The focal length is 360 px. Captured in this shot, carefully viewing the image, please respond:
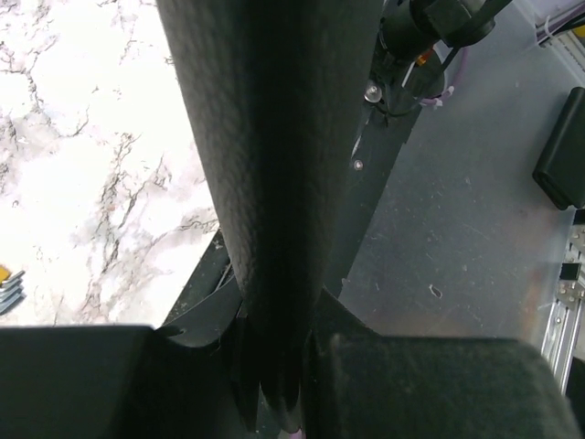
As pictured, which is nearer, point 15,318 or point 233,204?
point 233,204

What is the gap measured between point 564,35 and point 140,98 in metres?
0.778

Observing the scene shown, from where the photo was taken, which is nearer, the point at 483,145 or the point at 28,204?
the point at 28,204

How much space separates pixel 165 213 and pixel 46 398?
318 millimetres

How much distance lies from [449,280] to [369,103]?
25.8cm

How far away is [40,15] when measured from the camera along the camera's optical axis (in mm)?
300

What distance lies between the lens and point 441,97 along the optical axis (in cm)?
50.4

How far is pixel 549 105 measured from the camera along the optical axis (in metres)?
0.633

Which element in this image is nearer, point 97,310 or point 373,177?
point 97,310

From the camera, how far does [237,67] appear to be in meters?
0.047

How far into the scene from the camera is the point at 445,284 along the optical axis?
1.582 feet

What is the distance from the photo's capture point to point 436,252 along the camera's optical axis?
479 mm

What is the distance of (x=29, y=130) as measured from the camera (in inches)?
11.41

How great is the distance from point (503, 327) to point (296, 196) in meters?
0.583

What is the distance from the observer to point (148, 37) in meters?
0.338

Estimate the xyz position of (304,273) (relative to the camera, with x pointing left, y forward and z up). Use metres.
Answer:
(-0.002, 0.072, -0.010)

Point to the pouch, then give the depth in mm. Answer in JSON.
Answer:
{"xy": [274, 136], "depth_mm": 52}

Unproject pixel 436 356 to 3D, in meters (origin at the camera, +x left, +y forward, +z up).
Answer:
(-0.013, 0.033, -0.012)
